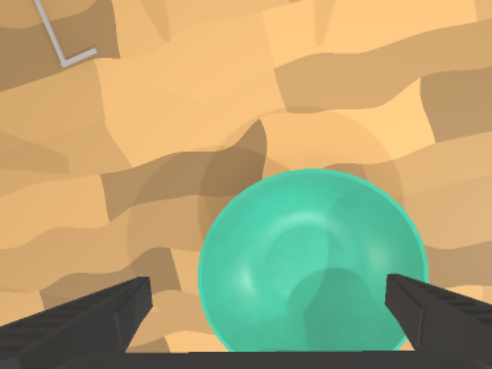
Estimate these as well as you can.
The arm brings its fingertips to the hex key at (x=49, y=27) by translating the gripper 0.171 metres left, 0.149 metres up and 0.150 metres forward.
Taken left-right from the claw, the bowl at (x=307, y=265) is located 0.035 metres right.
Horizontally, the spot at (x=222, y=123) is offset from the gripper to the left.
